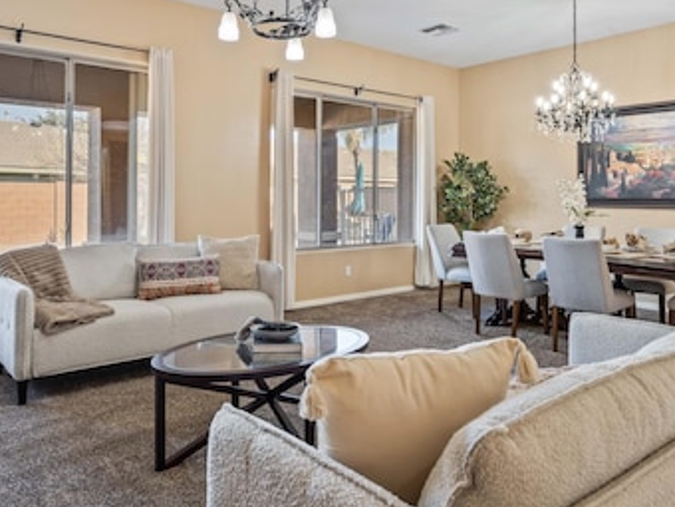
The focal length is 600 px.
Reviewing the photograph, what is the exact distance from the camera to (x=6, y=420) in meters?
3.04

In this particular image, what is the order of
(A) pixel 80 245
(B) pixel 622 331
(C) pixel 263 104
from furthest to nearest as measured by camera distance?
(C) pixel 263 104, (A) pixel 80 245, (B) pixel 622 331

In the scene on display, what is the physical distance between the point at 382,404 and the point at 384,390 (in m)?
0.03

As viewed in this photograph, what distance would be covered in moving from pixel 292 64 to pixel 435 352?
5.01 metres

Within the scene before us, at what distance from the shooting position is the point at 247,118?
548cm

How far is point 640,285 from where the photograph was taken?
5.04 metres

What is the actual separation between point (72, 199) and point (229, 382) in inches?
109

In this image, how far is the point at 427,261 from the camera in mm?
7169

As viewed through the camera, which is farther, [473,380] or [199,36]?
[199,36]

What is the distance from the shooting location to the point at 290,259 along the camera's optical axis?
575 centimetres

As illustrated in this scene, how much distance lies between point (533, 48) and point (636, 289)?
2.99m

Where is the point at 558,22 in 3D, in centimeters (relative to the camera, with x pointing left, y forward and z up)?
(-211, 561, 222)

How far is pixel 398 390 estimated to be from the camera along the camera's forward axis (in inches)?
46.2

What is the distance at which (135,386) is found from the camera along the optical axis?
3.58 metres

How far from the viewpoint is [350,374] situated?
1.15 metres

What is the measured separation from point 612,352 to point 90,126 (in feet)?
13.3

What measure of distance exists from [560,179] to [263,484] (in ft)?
20.0

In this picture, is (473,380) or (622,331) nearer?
(473,380)

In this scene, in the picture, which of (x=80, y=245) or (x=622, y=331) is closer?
(x=622, y=331)

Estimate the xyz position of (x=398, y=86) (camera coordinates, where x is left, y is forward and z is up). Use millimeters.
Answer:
(-700, 6846, 1964)

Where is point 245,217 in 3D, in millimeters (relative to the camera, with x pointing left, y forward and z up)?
(876, 5560, 350)

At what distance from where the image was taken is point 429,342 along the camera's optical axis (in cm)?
466

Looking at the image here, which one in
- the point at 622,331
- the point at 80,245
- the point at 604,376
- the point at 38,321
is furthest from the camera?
the point at 80,245
